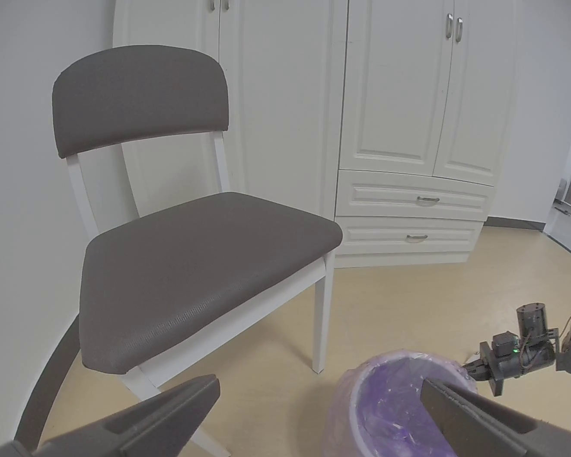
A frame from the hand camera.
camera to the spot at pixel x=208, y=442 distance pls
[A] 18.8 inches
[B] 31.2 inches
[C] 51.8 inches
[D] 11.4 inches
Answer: D
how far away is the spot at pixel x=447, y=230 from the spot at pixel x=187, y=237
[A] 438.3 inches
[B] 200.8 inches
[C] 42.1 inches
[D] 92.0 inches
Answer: C
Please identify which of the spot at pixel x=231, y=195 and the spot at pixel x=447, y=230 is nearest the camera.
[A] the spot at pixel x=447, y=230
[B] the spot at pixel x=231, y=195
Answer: B
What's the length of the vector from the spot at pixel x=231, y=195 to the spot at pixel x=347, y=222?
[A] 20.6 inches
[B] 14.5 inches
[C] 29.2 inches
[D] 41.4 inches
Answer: A
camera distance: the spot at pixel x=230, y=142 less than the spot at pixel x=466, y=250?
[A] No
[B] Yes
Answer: B
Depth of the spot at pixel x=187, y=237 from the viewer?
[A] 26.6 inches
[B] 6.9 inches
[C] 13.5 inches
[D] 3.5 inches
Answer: C
